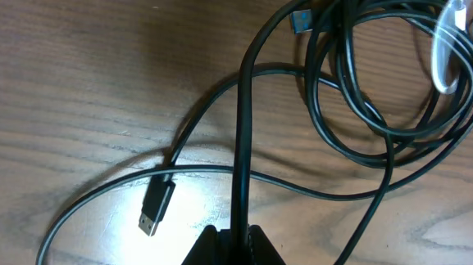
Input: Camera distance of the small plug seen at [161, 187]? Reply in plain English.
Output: Depth: 167 millimetres.
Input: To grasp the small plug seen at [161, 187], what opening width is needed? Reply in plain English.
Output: I'd estimate 15 millimetres.
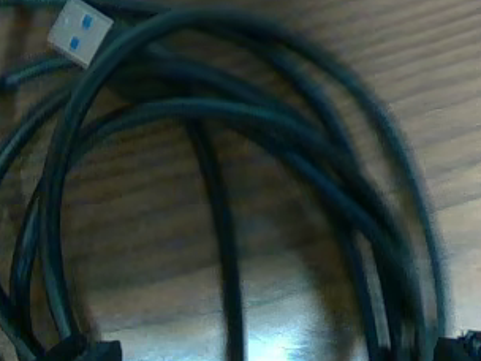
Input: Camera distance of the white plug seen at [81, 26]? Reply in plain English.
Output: Depth: 124 millimetres.
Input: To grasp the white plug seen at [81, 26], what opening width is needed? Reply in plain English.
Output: I'd estimate 12 millimetres.
